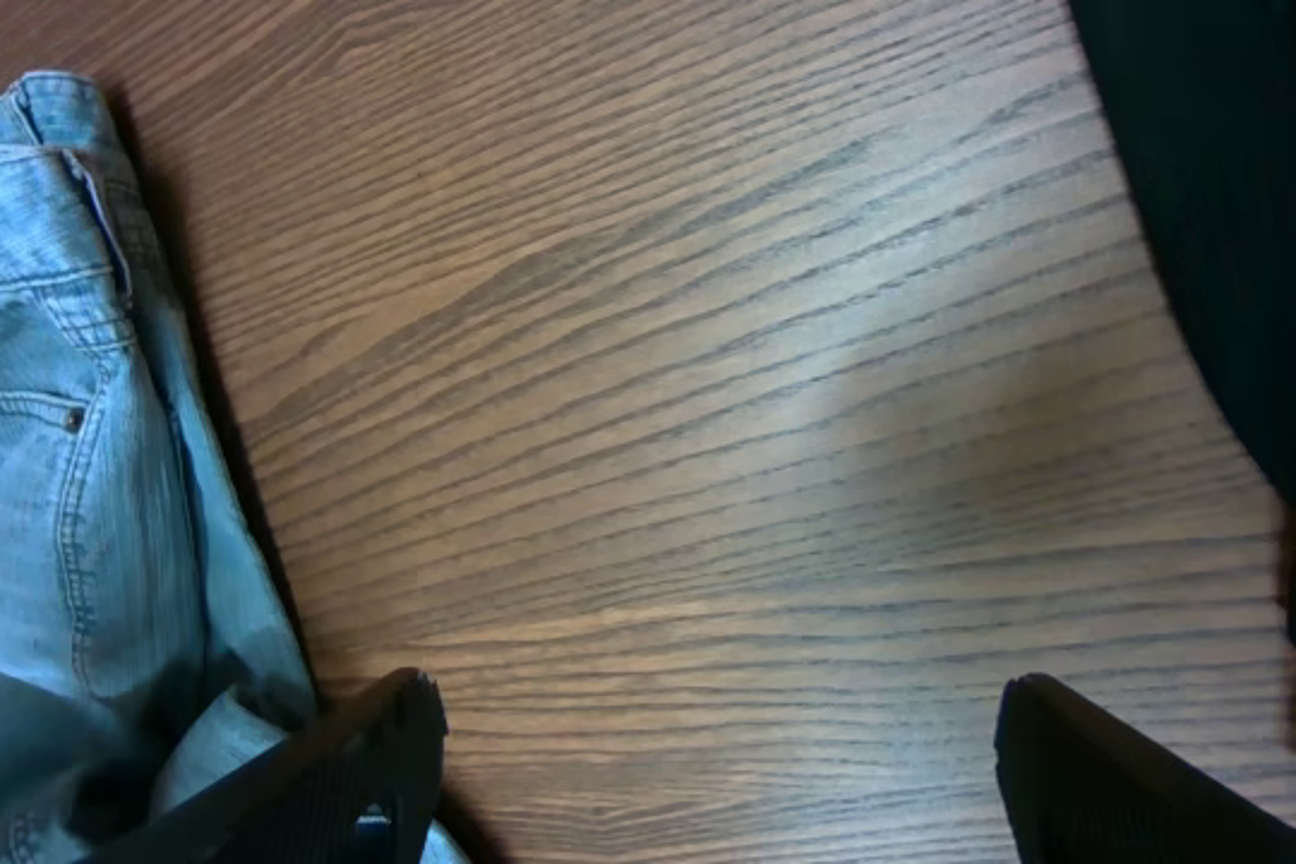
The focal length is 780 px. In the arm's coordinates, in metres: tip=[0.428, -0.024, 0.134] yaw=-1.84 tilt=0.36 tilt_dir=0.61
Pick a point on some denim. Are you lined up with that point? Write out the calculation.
Denim: at (130, 661)
Spot straight below the gripper: (856, 456)
Error right in the picture ~ -0.265 m
Error up in the picture ~ -0.093 m
Picture right, in the arm's axes = (cos(yaw), sin(yaw)) = (cos(-1.84), sin(-1.84)) = (-0.266, -0.964)
Picture up, in the arm's axes = (-sin(yaw), cos(yaw)) = (0.964, -0.266)
Move = error right * picture right + error up * picture up = -0.265 * (-0.266, -0.964) + (-0.093) * (0.964, -0.266) = (-0.019, 0.280) m
Goal = tip + move = (0.428, -0.024) + (-0.019, 0.280) = (0.409, 0.256) m
Distance to move = sqrt((-0.019)**2 + 0.280**2) = 0.281 m
Lined up (within 0.02 m)? 0.281 >= 0.02, so no
